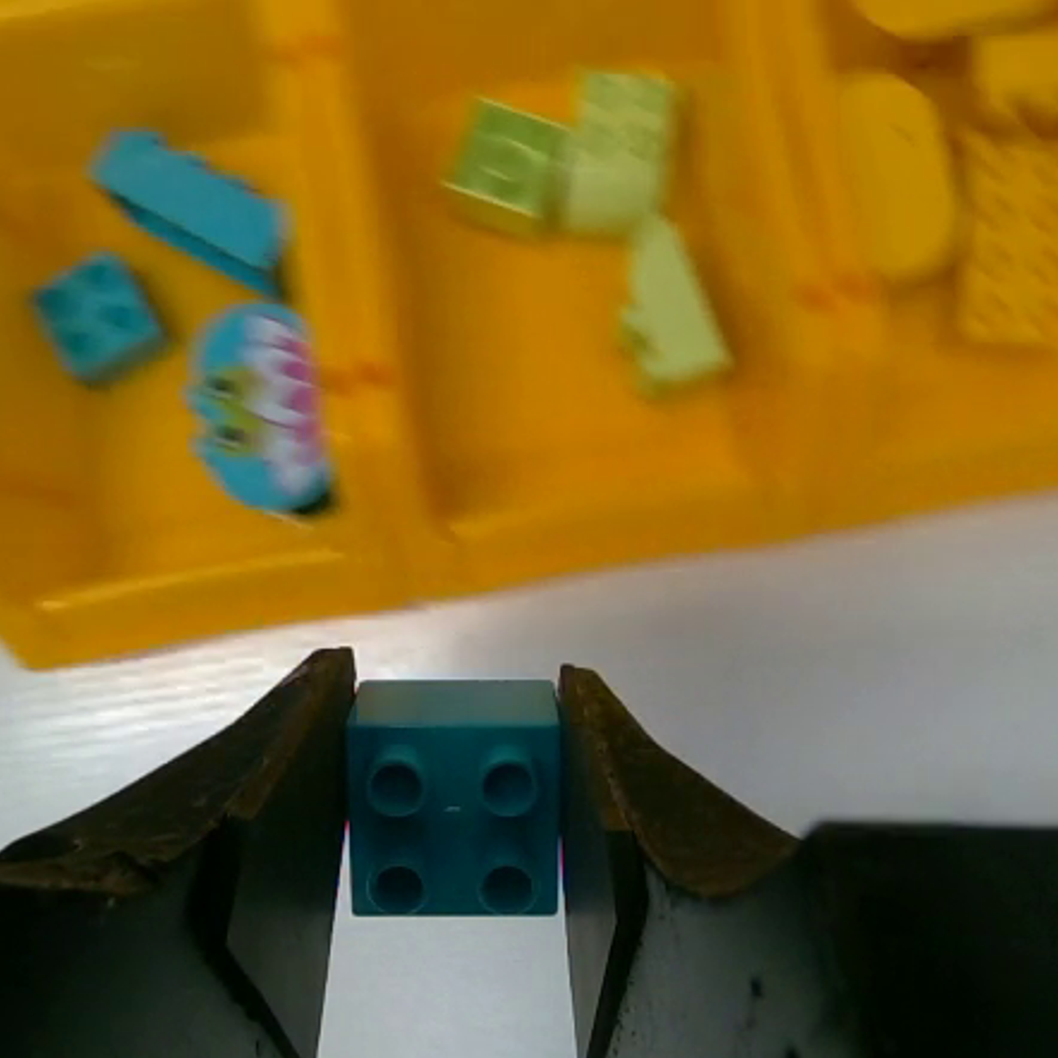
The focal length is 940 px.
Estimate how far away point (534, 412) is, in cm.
30.7
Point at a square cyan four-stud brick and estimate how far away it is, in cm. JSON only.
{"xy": [453, 757], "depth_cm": 13.7}
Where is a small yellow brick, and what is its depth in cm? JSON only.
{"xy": [1016, 286], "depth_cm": 28.6}
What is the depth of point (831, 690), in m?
0.301
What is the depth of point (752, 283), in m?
0.260
